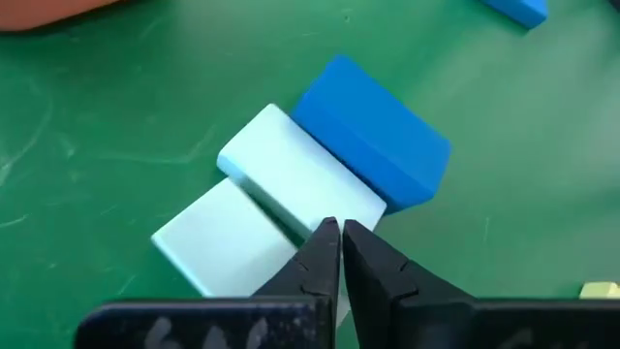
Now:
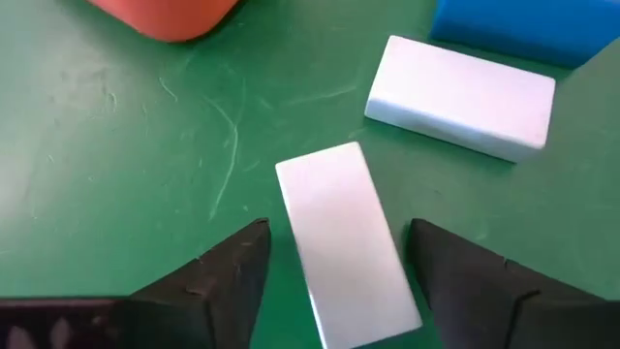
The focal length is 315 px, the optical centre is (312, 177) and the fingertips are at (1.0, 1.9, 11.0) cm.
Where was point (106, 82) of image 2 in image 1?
out of view
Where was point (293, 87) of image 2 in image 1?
[113, 138]
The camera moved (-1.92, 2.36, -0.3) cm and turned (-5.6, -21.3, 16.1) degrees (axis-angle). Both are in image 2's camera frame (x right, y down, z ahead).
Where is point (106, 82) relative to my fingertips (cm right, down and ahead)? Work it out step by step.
Match in image 1: out of view, so can't triangulate
Depth by eye ≈ 12.5 cm
Right of the camera = (x − centre x) × depth ÷ focal length = (106 − 312) × 12.5 ÷ 315 = -8.2 cm
Down from the camera = (y − centre y) × depth ÷ focal length = (82 − 177) × 12.5 ÷ 315 = -3.8 cm
From the fingertips = (right, down, depth) − fingertips = (-8.2, -3.8, 12.5) − (1.0, 1.9, 11.0) = (-9.2, -5.7, 1.5) cm
Between the fingers? no
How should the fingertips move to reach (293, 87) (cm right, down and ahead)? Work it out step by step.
Match in image 1: (113, 138)
Lens distortion: small
Without the rotation = (113, 138) rotated by (5.6, 21.3, -16.1) degrees = (242, 149)
Disparity in y = 149 − 87 = 62 px
Pixels from centre = 149 − 177 = -28 px
Depth = (focal length × move down − pixels from centre × move ahead) ÷ disparity = (315 × 2.36 − (-28) × (-0.3)) ÷ 62 = (743.4 − 8.4) ÷ 62 = 735 ÷ 62 = 11.9 cm
Right of the camera = (x − centre x) × depth ÷ focal length = (293 − 312) × 11.9 ÷ 315 = -0.7 cm
Down from the camera = (y − centre y) × depth ÷ focal length = (87 − 177) × 11.9 ÷ 315 = -3.4 cm
From the fingertips = (right, down, depth) − fingertips = (-0.7, -3.4, 11.9) − (1.0, 1.9, 11.0) = (-1.7, -5.3, 0.9) cm
Between the fingers? no
